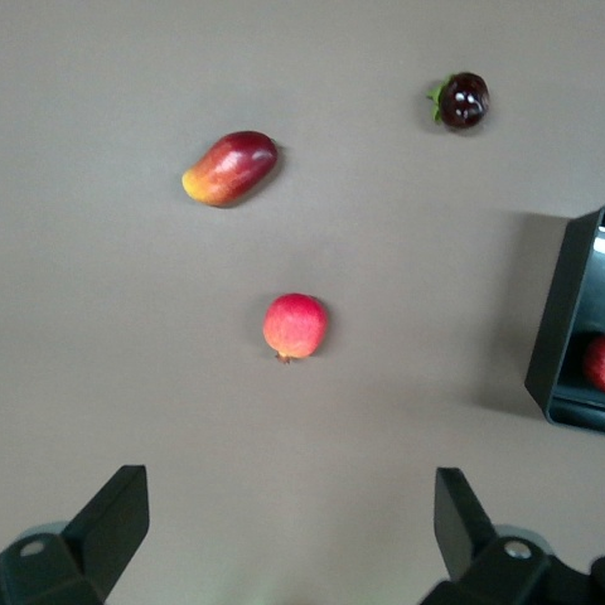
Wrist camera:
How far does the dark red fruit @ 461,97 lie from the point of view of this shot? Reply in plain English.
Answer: The range from the camera to the dark red fruit @ 461,97 is 21.3 inches.
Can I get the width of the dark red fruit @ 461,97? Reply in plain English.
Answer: For the dark red fruit @ 461,97, the width is 2.3 inches.
